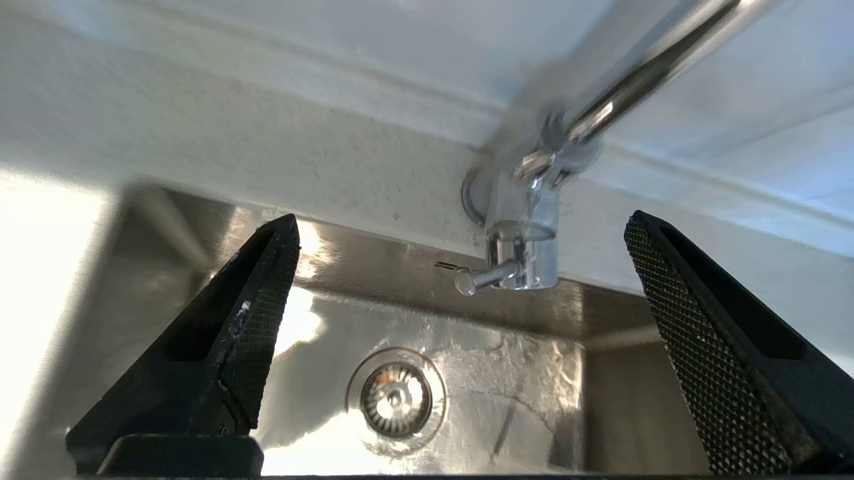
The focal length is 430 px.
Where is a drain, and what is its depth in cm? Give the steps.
Location: (395, 391)
Edges: (372, 355), (420, 446)
Size in pixels = sqrt((420 - 372)^2 + (446 - 355)^2) = 103 px
Real size: about 12.6 cm
Depth = focal length * real size / size in pixels = 430 * 12.6 / 103 = 52.6 cm
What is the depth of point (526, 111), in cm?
34.3
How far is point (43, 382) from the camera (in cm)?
26.0
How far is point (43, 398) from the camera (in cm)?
25.8
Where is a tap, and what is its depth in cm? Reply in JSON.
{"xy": [511, 189], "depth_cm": 30.4}
